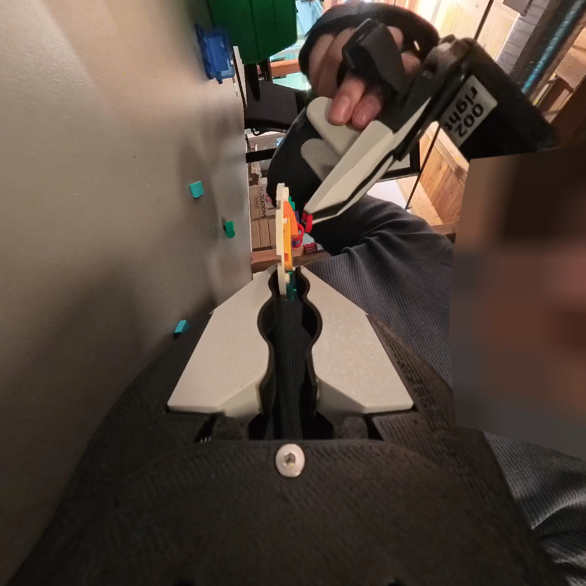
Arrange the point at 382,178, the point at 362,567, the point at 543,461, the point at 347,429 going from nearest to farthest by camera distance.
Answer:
the point at 362,567 → the point at 347,429 → the point at 543,461 → the point at 382,178

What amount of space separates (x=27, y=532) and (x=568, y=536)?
296mm

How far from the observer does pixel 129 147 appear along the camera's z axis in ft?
0.313

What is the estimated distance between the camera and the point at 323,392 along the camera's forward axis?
2.74 inches

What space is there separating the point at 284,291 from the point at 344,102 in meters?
0.123

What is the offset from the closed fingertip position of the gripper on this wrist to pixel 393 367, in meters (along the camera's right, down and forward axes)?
(0.030, 0.038, -0.078)

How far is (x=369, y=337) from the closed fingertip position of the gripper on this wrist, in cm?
7.8

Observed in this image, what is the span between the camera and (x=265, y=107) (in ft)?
3.200

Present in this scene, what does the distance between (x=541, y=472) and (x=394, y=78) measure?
0.295m

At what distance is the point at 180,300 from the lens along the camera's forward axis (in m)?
0.119

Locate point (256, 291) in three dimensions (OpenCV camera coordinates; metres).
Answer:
(-0.016, -0.001, 0.108)

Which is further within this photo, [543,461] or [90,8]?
[543,461]

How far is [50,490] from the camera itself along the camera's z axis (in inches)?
2.01

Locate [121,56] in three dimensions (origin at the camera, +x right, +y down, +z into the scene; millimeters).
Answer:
(-69, -95, 99)

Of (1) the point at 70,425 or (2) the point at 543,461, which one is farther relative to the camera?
(2) the point at 543,461

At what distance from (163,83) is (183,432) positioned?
0.174m

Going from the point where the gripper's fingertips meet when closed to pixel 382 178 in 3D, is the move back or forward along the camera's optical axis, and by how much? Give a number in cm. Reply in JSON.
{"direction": "forward", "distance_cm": 52.6}

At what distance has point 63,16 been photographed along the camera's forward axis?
0.072 meters

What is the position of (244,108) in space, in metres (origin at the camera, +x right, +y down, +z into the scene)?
(-0.110, -0.417, 0.556)

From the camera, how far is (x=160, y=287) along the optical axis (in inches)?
4.06

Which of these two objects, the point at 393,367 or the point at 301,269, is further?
the point at 301,269

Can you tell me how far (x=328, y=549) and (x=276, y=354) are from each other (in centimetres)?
22.5

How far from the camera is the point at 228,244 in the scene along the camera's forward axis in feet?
0.736

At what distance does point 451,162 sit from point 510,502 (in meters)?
4.375

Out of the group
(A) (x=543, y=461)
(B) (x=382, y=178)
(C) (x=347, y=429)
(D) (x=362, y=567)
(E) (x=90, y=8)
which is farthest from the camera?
(B) (x=382, y=178)

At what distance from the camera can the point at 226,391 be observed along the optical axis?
0.222ft

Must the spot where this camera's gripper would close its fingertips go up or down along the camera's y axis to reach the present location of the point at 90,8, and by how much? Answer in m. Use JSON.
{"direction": "up", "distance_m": 0.083}
